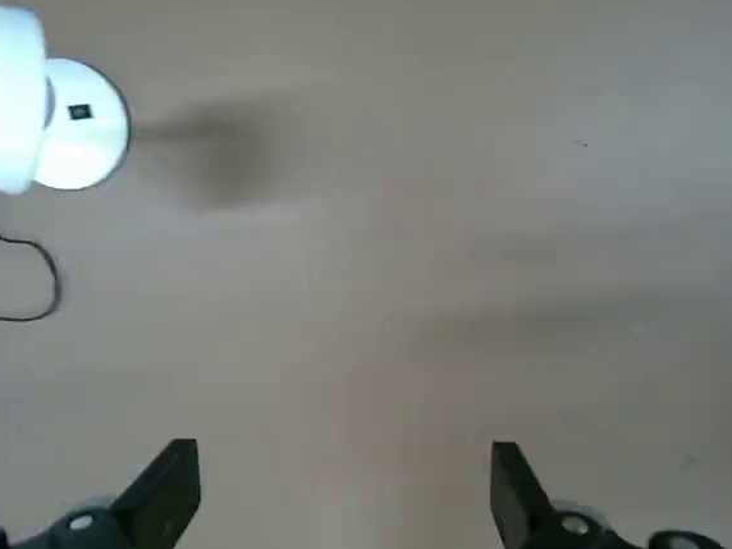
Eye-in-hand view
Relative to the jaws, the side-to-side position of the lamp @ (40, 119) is 18.8 centimeters to the left.
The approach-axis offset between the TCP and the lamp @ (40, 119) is 14.3 centimeters.
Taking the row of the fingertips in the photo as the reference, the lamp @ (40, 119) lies above it.
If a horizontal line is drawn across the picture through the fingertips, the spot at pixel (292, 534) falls below it.
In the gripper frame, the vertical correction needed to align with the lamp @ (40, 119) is 13.0 centimeters up.
